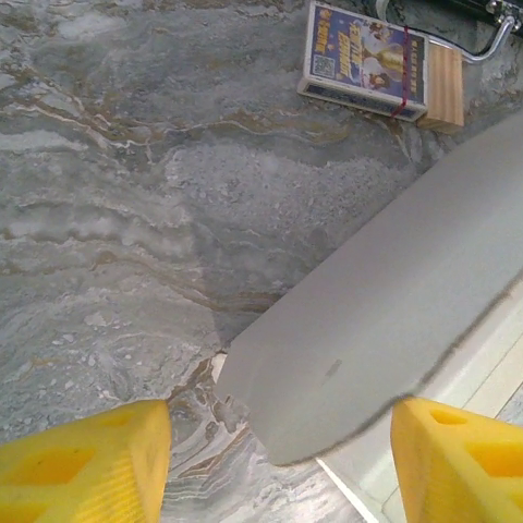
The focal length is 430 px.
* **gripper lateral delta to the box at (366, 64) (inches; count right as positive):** 2
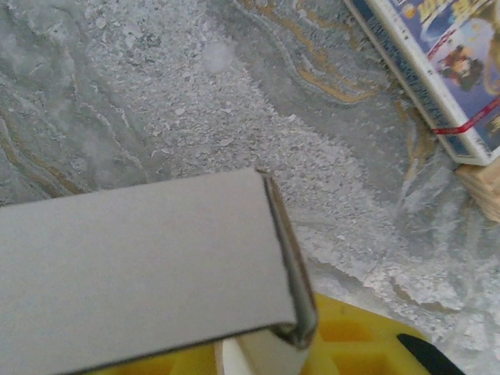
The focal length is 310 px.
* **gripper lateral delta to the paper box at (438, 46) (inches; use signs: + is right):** 3
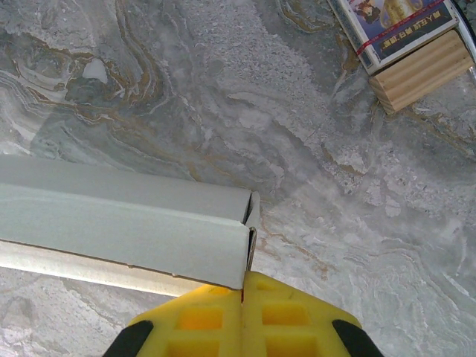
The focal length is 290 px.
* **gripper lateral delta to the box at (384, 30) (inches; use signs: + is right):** 4
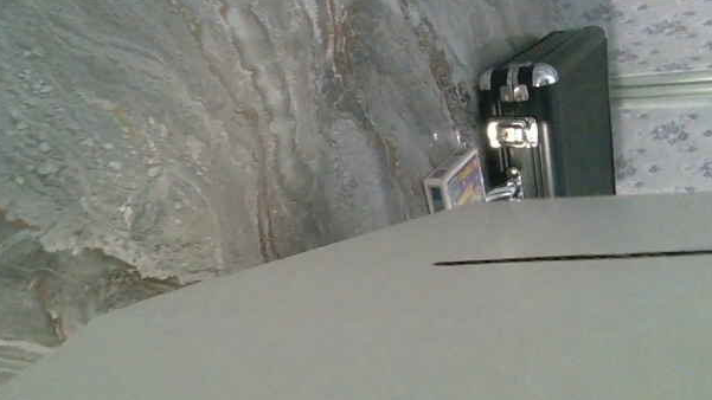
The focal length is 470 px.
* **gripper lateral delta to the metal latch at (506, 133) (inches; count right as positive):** 5
